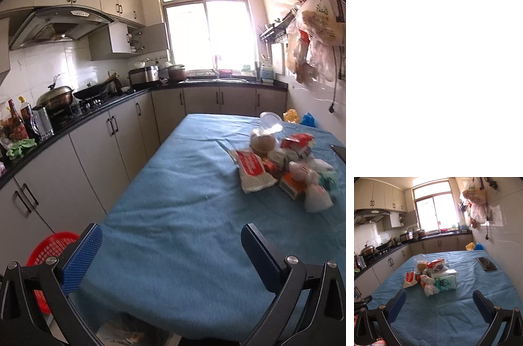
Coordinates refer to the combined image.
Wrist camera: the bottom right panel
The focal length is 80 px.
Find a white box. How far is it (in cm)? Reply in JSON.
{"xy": [445, 273], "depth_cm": 33.3}
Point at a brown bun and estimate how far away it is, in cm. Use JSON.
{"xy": [421, 264], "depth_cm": 41.3}
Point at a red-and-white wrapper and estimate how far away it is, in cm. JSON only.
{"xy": [409, 279], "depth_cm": 36.3}
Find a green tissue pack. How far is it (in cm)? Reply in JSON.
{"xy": [445, 282], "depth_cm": 29.3}
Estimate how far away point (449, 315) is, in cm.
20.0
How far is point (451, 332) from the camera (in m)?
0.15
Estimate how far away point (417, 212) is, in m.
1.89
